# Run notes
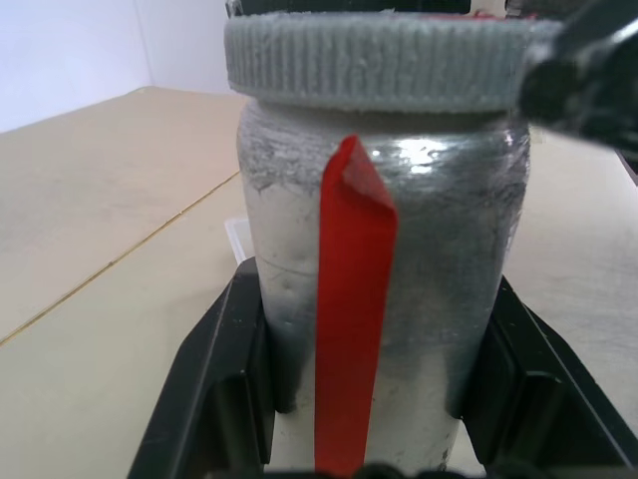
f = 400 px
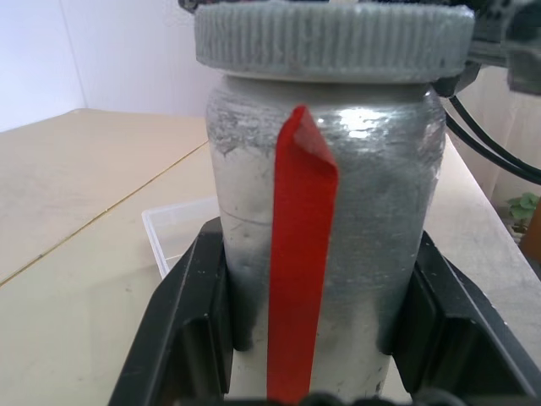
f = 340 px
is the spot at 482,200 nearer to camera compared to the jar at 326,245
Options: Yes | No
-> No
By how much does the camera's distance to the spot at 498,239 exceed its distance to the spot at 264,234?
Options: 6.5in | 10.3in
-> 10.3in
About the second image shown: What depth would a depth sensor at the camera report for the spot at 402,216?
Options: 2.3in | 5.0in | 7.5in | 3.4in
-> 2.3in
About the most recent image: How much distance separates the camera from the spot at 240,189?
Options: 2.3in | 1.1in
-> 2.3in
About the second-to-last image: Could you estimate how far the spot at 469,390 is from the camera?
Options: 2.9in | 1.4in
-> 2.9in
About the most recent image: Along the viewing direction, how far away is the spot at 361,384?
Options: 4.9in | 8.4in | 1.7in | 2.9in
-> 2.9in
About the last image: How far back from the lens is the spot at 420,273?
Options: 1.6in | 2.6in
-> 2.6in
